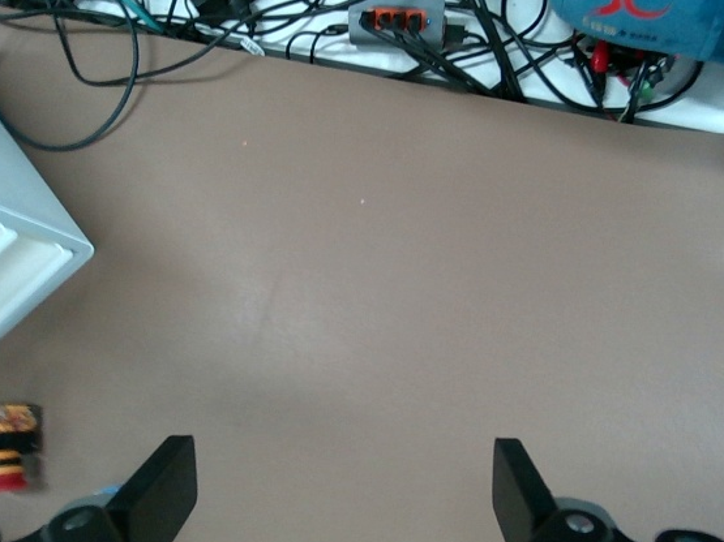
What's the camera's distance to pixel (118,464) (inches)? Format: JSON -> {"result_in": 18}
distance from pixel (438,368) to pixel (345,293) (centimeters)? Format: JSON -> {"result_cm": 11}
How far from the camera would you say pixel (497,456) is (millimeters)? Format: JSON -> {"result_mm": 142}
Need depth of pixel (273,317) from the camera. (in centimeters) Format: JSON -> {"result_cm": 46}
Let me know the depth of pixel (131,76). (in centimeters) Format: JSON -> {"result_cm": 55}
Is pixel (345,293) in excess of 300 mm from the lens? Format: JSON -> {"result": true}
